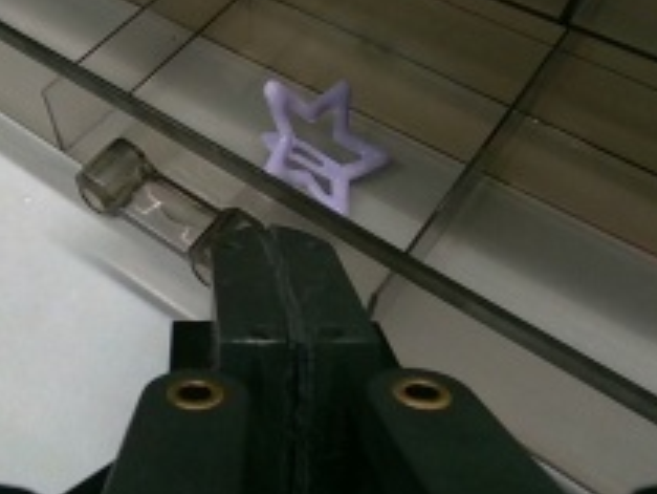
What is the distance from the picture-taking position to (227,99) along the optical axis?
15.3 cm

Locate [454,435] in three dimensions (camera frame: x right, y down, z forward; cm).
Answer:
(1.1, 1.7, 6.3)

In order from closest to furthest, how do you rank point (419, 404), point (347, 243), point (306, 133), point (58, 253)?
point (419, 404), point (347, 243), point (58, 253), point (306, 133)

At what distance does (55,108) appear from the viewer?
0.384 ft

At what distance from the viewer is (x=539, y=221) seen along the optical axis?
0.142 meters

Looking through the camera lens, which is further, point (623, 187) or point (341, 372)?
point (623, 187)

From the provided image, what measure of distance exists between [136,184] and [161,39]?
0.069 m

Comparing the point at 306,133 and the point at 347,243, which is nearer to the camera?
the point at 347,243

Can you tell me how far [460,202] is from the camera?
14.2cm

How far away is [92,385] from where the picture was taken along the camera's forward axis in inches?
4.48

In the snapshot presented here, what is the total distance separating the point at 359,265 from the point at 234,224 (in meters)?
0.019

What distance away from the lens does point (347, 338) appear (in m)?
0.074

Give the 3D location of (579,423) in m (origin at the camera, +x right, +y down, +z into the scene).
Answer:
(0.034, 0.024, 0.101)

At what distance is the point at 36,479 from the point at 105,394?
0.69 inches

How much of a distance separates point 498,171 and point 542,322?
3.3cm

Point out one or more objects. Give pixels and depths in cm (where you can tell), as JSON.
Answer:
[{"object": "clear cylindrical handle", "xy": [152, 196]}, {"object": "small lilac star-shaped clip", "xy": [312, 146], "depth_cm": 14.6}, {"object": "pulled-out drawer", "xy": [17, 36]}]

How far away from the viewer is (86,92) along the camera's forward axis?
0.104m

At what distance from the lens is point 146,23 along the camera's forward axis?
16.3 centimetres
